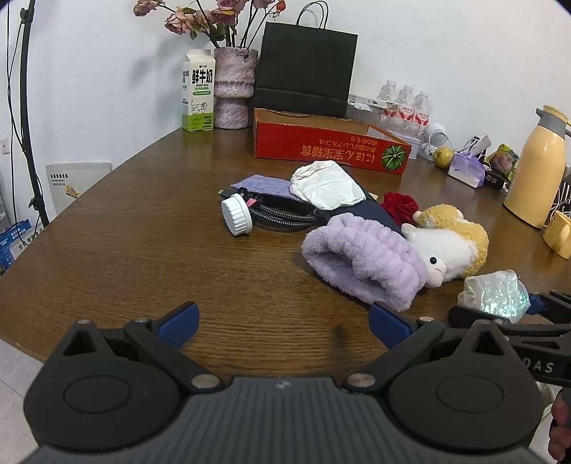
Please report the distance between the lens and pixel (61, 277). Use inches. The depth is 7.0 in.
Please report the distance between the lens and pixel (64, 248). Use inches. The depth is 8.3 in.
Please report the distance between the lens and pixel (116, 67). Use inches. The depth is 25.4 in.
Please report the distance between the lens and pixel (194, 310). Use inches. The depth is 5.1 in.
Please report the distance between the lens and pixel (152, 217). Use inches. The depth is 10.9 in.
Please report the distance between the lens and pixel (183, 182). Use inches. The depth is 14.3 in.
